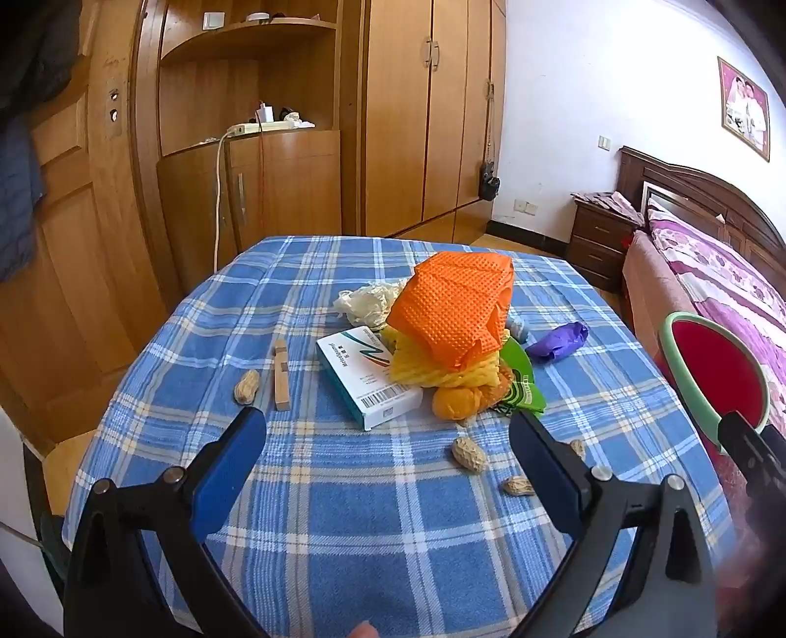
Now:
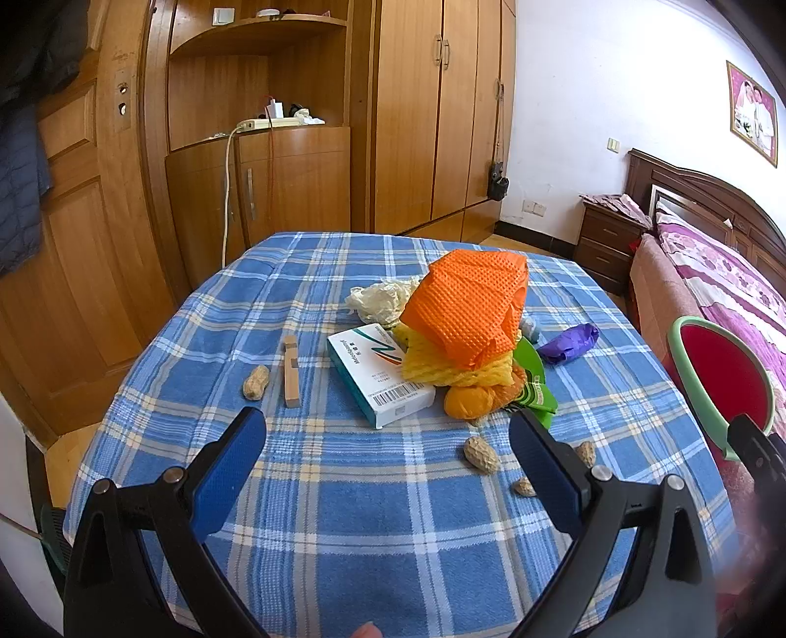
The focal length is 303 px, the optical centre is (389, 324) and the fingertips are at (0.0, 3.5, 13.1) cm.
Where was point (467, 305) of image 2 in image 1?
[453, 307]
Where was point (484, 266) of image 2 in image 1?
[469, 268]
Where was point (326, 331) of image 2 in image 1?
[316, 334]
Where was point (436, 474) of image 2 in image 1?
[424, 475]
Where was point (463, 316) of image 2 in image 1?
[449, 318]
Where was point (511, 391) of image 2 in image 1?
[498, 391]
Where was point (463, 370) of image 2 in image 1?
[449, 371]
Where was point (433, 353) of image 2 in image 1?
[420, 354]
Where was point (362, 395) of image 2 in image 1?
[350, 397]
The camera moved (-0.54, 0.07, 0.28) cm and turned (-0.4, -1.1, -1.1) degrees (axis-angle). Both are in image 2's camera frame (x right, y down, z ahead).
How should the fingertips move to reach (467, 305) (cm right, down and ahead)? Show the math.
In image 1: (453, 307)
Lens distortion: small
Without the rotation = (453, 307) rotated by (0.4, 1.1, 1.1) degrees = (459, 306)
Parallax in x = 459 - 467 = -8 px, too small to triangulate
Depth ~ 18.2 cm
Right of the camera ~ 4.9 cm
Down from the camera ~ -1.2 cm
From the fingertips = (right, down, depth) - fingertips = (4.9, -1.2, 18.2) - (0.0, 3.5, 13.1) = (4.9, -4.7, 5.1) cm
Is that point where the fingertips would close? no
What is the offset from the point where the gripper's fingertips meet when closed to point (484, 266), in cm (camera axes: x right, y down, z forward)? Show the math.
In image 1: (469, 268)
Lens distortion: small
Without the rotation = (469, 268) rotated by (0.4, 1.1, 1.1) degrees = (476, 267)
Parallax in x = 476 - 484 = -8 px, too small to triangulate
Depth ~ 19.4 cm
Right of the camera ~ 6.4 cm
Down from the camera ~ -3.9 cm
From the fingertips = (right, down, depth) - fingertips = (6.4, -3.9, 19.4) - (0.0, 3.5, 13.1) = (6.4, -7.4, 6.3) cm
Is that point where the fingertips would close? no
